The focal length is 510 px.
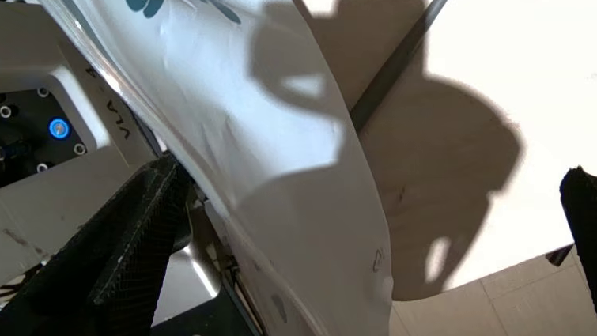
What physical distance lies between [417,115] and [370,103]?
2.8 centimetres

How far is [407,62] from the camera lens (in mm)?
284

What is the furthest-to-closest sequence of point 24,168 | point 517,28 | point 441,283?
1. point 24,168
2. point 441,283
3. point 517,28

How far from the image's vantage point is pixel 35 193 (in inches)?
11.21

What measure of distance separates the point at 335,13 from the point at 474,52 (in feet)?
0.259

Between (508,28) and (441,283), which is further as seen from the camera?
(441,283)

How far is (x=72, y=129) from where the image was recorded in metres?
0.448

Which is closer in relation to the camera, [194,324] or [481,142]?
[481,142]

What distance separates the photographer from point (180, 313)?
45.1cm

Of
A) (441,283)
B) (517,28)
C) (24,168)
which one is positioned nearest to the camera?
(517,28)

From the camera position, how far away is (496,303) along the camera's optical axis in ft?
3.675

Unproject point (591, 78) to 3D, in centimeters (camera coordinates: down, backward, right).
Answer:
(-4.9, -27.2, 16.0)

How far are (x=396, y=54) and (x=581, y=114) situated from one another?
4.29 inches

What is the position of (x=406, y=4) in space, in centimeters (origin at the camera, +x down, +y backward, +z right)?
(-8.8, -27.7, 5.9)

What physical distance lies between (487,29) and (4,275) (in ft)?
0.879

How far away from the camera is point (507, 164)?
290mm

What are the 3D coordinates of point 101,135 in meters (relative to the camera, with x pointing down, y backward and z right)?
(-0.024, -0.388, -0.144)

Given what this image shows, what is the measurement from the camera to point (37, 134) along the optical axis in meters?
0.452

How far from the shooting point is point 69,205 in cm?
30.8

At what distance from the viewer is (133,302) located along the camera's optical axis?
0.093 meters

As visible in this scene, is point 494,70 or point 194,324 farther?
point 194,324

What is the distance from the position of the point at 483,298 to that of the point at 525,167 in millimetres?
930

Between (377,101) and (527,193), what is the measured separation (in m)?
0.104
